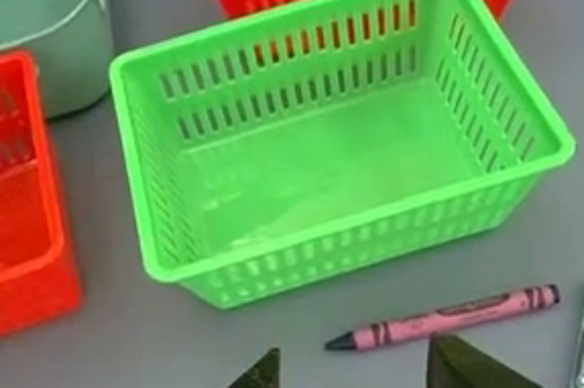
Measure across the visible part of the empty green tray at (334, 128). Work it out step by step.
Real size ≈ 15.1 cm
Edges: (130, 195), (531, 73)
Size in pixels = sqrt((531 - 130)^2 + (195 - 73)^2) = 419 px
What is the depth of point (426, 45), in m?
0.299
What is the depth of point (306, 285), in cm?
27.2
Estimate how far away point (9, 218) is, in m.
0.306
